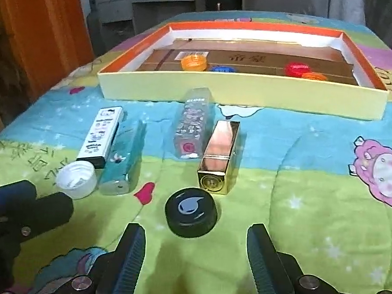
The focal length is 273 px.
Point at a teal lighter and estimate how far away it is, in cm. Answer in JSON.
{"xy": [124, 158], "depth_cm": 19.5}
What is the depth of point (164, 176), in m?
0.193
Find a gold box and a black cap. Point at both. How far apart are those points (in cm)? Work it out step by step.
Gold box: at (219, 157), depth ≈ 17.5 cm
Black cap: at (192, 211), depth ≈ 15.1 cm
Gap in the image plane ≈ 3.5 cm
Depth gap = 17.5 - 15.1 = 2.4 cm
Total distance = √(gap in the image plane² + depth gap²) = √(3.5² + 2.4²) = 4.2 cm
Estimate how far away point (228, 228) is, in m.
0.153
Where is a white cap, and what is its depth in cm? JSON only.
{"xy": [77, 180], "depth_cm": 18.1}
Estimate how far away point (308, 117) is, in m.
0.231
